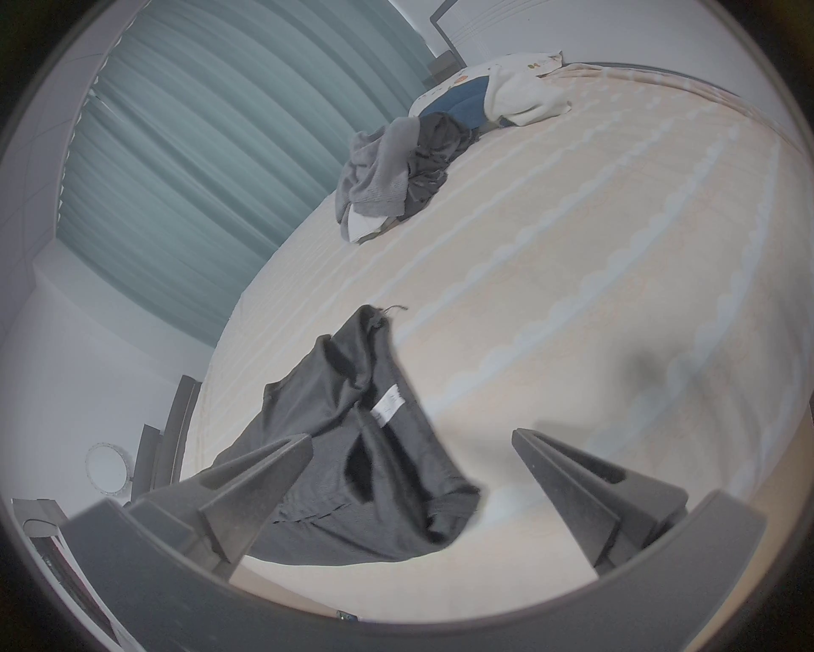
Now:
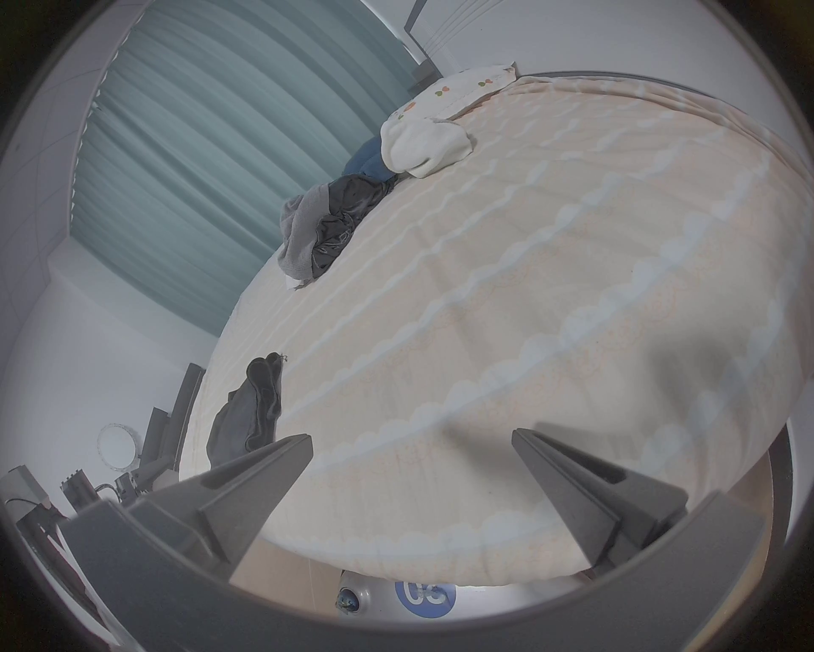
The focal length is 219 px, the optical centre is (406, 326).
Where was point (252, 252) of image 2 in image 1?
[256, 252]
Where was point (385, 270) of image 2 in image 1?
[564, 179]
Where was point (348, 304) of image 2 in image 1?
[524, 214]
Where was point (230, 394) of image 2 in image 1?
[270, 385]
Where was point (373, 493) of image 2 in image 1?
out of view
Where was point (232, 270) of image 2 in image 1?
[231, 270]
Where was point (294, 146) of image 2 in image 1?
[307, 133]
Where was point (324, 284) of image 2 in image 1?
[437, 215]
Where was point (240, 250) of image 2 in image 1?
[241, 247]
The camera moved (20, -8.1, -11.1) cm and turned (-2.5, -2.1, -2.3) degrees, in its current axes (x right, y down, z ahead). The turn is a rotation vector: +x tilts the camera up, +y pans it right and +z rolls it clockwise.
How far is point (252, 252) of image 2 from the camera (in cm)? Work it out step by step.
In image 1: (256, 252)
Lens distortion: too large to triangulate
Depth by eye ~ 158.6 cm
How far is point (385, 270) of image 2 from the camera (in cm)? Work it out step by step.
In image 1: (564, 179)
Lens distortion: too large to triangulate
Depth by eye ~ 26.6 cm
